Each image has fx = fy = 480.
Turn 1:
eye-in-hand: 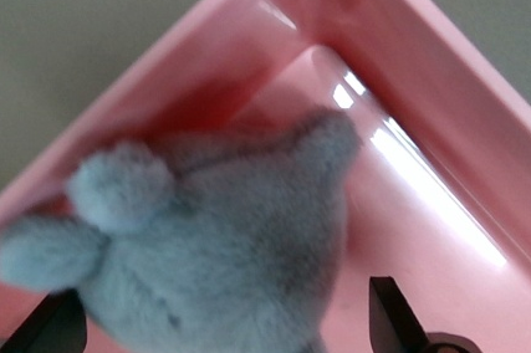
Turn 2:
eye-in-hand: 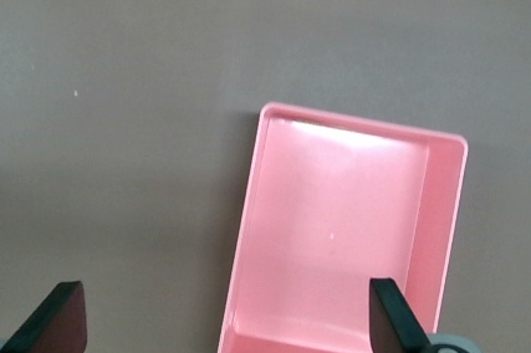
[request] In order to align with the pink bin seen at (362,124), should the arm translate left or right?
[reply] right
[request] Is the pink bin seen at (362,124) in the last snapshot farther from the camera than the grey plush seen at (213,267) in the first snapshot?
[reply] yes
